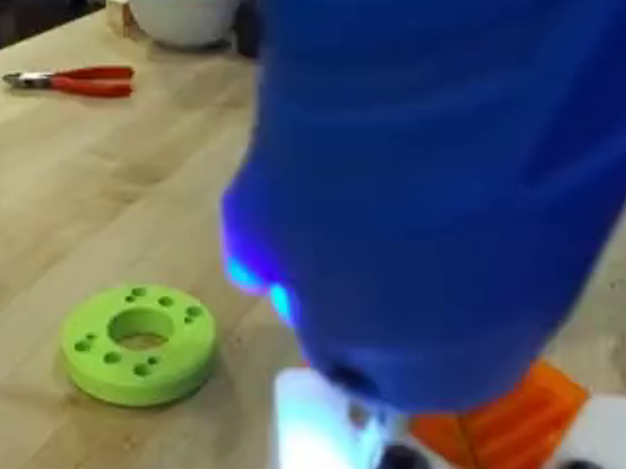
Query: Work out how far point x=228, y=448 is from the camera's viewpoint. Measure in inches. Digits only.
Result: 14.2
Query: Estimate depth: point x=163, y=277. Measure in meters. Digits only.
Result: 0.476
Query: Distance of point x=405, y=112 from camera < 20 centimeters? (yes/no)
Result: yes
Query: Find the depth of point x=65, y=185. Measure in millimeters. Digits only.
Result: 568
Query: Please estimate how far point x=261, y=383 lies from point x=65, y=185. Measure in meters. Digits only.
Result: 0.270
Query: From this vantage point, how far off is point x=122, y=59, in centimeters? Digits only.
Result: 82.1
